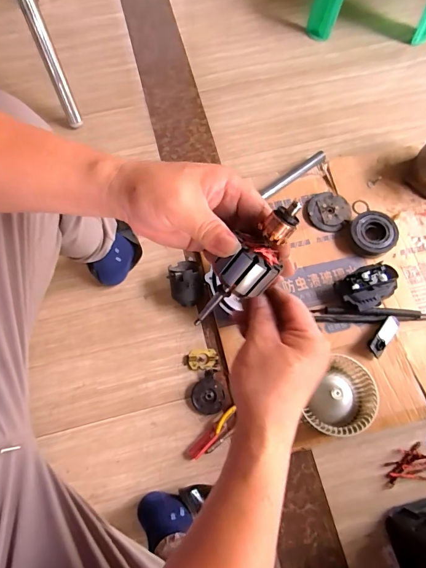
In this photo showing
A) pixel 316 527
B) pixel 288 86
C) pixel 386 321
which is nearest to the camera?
pixel 316 527

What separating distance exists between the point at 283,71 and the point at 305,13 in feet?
0.908

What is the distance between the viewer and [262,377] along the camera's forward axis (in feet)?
0.855

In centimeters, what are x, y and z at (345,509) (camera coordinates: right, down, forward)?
(24.7, 42.6, 65.4)

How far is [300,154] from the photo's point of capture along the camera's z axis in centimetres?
96.1

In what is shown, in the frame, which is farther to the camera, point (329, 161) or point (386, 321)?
point (329, 161)

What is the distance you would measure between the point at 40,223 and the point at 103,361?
41.6 centimetres

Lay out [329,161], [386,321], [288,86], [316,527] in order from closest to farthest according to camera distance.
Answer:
[316,527] → [386,321] → [329,161] → [288,86]

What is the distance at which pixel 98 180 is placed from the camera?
0.276 meters

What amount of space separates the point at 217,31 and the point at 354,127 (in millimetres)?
532

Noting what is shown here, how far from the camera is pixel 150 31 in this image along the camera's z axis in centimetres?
114.7

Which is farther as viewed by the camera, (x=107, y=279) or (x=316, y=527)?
(x=107, y=279)

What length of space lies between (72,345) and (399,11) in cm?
146.3

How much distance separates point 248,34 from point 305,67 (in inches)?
8.88

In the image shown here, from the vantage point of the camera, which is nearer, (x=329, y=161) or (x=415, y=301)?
(x=415, y=301)

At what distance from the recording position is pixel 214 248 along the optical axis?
0.854 feet

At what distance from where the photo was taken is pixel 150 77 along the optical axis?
1046 mm

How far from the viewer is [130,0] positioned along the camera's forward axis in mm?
1189

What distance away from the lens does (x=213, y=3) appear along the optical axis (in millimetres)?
1165

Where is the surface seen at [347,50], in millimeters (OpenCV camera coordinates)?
(414, -720, 1112)

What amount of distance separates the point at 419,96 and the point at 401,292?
0.648 metres

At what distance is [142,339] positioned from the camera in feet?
2.531

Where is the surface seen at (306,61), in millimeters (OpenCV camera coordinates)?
(278, -664, 1075)
